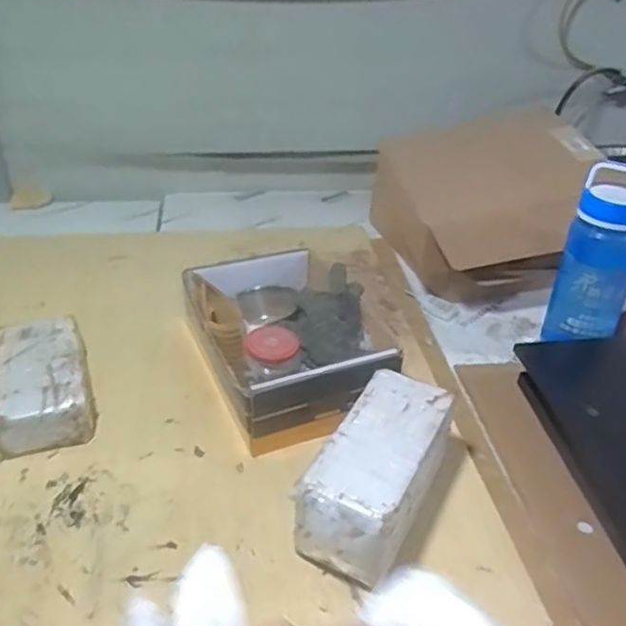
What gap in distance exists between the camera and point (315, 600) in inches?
24.70

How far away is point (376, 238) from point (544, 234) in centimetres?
39.2

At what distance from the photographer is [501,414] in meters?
0.89

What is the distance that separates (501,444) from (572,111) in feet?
3.19

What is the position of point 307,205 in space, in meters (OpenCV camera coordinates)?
(-0.012, -0.244, 1.464)

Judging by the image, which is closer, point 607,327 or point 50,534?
point 50,534

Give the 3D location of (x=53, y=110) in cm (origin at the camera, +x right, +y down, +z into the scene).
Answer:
(-55.3, -43.0, 136.1)

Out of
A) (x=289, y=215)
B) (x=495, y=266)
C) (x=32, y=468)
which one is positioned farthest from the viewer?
(x=289, y=215)

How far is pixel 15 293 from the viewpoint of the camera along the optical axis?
1073 millimetres

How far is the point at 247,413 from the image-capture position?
2.462 feet

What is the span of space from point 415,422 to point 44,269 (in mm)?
760

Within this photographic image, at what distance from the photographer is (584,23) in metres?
1.38

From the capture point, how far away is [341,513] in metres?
0.61

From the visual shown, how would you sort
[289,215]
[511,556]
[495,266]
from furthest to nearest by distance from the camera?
[289,215]
[495,266]
[511,556]

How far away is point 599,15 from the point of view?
138.0 cm

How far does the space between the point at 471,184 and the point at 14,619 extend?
882 millimetres

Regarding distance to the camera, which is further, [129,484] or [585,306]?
[585,306]

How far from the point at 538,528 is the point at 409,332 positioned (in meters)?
0.39

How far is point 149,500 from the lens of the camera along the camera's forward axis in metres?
0.73

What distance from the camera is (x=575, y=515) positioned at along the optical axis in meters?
0.75

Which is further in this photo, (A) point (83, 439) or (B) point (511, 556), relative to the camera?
(A) point (83, 439)

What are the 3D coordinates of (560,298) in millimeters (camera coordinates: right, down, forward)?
(379, -22, 982)

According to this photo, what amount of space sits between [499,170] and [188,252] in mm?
580
